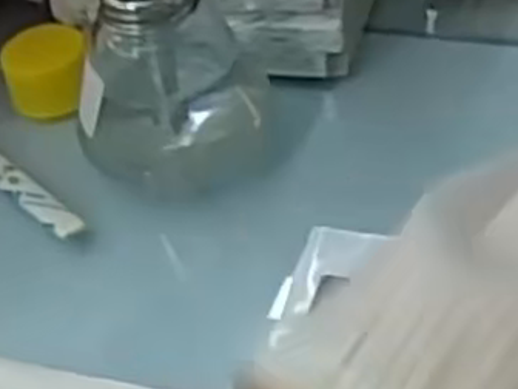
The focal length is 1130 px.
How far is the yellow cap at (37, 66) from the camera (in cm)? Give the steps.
Edge pixels: (44, 23), (44, 121)
Physical span ≈ 4.6 cm
Span in pixels = 121 − 23 = 98 px
Distance = focal length × physical span ÷ span in pixels = 1130 × 4.6 ÷ 98 = 53.0 cm
